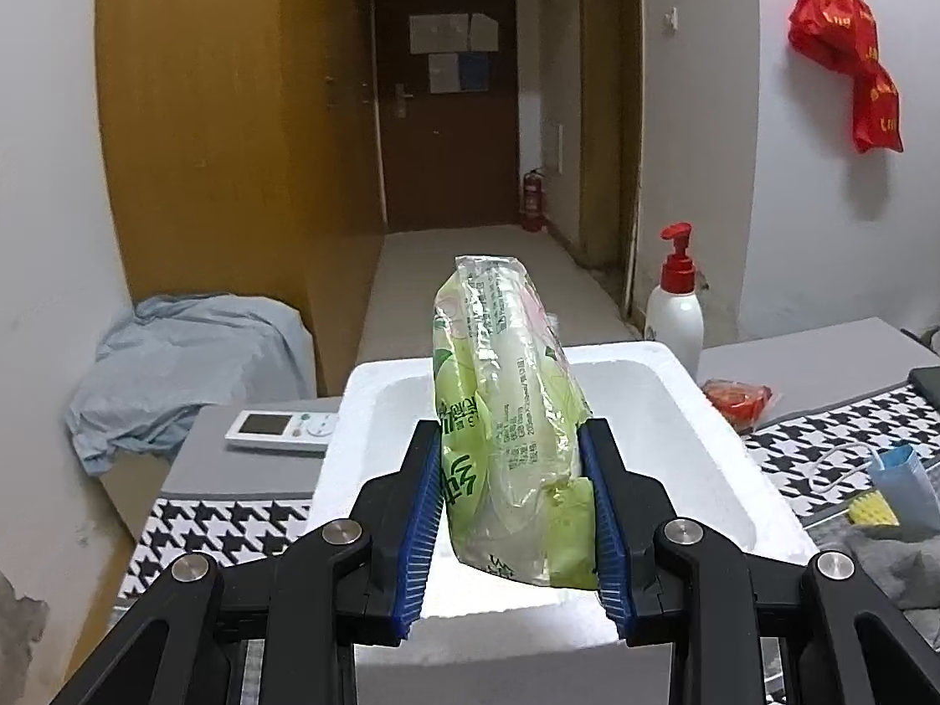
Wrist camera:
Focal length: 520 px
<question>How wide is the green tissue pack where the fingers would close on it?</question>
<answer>1.2in</answer>
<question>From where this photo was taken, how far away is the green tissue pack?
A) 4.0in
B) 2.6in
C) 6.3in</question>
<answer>A) 4.0in</answer>
